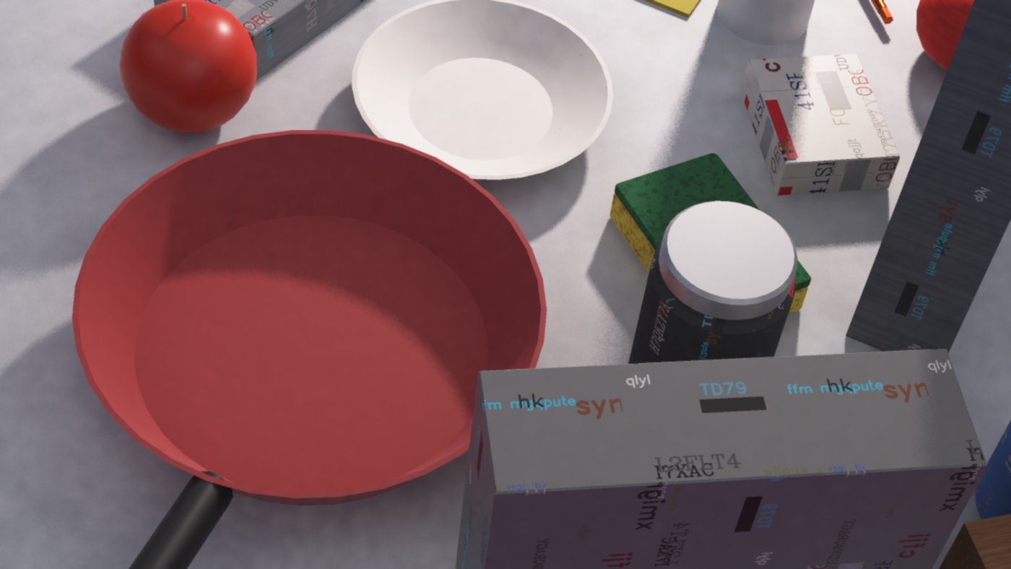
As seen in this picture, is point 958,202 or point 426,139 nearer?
point 958,202

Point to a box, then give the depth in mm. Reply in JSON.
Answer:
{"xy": [818, 124], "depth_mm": 1006}

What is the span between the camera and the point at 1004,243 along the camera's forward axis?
99.6 cm

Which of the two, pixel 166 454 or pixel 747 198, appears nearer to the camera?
pixel 166 454

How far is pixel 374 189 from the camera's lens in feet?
3.131

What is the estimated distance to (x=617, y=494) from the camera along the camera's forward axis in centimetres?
68.1

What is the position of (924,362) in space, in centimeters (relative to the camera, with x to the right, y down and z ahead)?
(17.9, 3.3, 72.8)

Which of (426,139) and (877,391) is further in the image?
(426,139)

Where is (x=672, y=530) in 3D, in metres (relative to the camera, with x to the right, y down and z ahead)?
(0.069, 0.102, 0.708)

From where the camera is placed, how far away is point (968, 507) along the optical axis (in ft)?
2.877

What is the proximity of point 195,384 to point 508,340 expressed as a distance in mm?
164

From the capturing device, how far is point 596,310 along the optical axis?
94.0 cm

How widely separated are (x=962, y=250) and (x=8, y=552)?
0.492 meters

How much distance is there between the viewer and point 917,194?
2.779 feet

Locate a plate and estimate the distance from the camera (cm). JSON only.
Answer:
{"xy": [484, 86], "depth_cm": 103.8}

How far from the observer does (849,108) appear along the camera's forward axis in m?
1.017

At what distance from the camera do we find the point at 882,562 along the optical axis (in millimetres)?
751

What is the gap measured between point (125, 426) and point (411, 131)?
27.9cm

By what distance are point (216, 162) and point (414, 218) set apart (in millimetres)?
113
